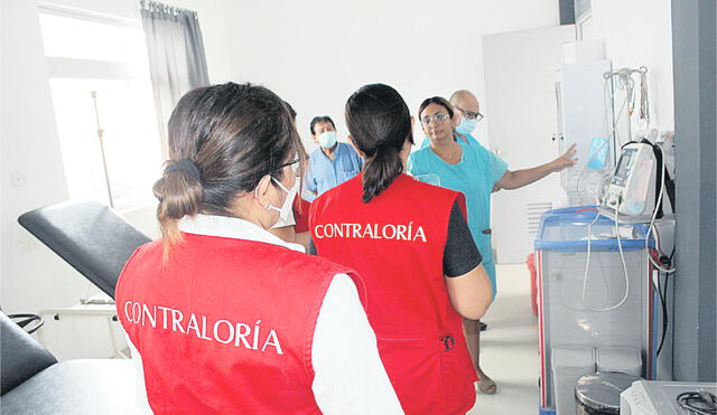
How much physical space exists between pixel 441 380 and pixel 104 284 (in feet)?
4.93

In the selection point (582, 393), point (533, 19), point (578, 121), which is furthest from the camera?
point (533, 19)

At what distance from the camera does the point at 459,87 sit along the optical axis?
473 centimetres

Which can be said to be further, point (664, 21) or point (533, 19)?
point (533, 19)

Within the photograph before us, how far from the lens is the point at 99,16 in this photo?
3746 mm

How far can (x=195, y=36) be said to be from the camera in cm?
450

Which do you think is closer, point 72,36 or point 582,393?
point 582,393

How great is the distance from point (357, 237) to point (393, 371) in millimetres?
349

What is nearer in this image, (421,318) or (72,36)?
(421,318)

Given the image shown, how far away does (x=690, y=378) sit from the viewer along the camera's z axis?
1666mm

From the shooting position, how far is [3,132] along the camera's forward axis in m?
2.80

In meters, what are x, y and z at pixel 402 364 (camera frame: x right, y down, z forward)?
(0.11, 0.39, 1.33)

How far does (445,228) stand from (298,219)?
0.95 meters

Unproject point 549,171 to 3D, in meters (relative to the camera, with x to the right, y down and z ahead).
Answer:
(0.88, -0.17, 2.47)

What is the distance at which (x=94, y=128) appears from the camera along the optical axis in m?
3.91

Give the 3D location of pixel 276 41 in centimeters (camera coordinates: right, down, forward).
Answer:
(-79, -160, 515)

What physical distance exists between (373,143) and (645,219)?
3.39ft

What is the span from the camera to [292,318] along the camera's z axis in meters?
0.68

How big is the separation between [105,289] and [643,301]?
2.05m

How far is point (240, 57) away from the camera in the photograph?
207 inches

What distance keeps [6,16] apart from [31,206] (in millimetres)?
1030

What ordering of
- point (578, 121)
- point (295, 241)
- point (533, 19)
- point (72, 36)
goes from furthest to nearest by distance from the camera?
point (533, 19) → point (72, 36) → point (578, 121) → point (295, 241)

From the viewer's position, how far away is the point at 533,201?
14.5ft
